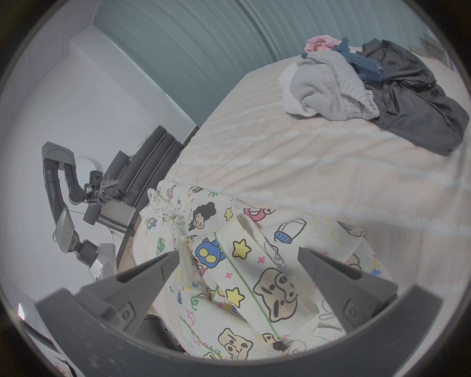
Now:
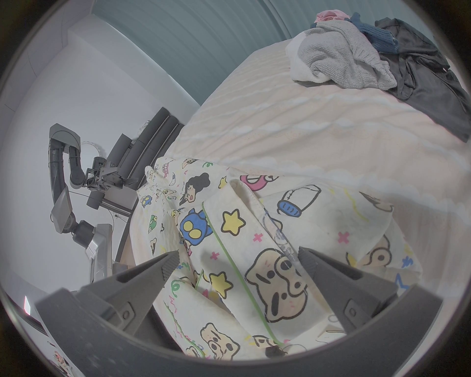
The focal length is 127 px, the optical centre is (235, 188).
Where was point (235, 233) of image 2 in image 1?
[243, 257]
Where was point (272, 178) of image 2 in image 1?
[270, 211]
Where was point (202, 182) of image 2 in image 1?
[209, 210]
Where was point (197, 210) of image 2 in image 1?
[211, 240]
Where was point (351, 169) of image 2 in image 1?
[332, 201]
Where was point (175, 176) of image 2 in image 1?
[180, 202]
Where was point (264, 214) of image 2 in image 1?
[264, 242]
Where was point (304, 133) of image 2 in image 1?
[295, 169]
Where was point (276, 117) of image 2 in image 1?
[271, 151]
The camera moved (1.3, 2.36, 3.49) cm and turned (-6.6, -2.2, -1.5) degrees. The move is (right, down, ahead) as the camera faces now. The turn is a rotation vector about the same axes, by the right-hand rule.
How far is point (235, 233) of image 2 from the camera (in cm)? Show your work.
Match in image 1: (243, 257)
Lens distortion: too large to triangulate
Depth by eye ≈ 10.6 cm
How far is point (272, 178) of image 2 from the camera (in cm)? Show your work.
Match in image 1: (270, 211)
Lens distortion: small
With the camera's turn undone = (270, 211) rotated by (6.6, 2.2, 1.5) degrees = (274, 197)
Shift in y = 197 − 178 = 19 px
Pixels from centre = 197 − 188 = 9 px
Depth = (focal length × move down − pixels from centre × move ahead) ÷ shift = (127 × 2.36 − 9 × 3.49) ÷ 19 = (299.72 − 31.41) ÷ 19 = 268.31 ÷ 19 = 14.1 cm
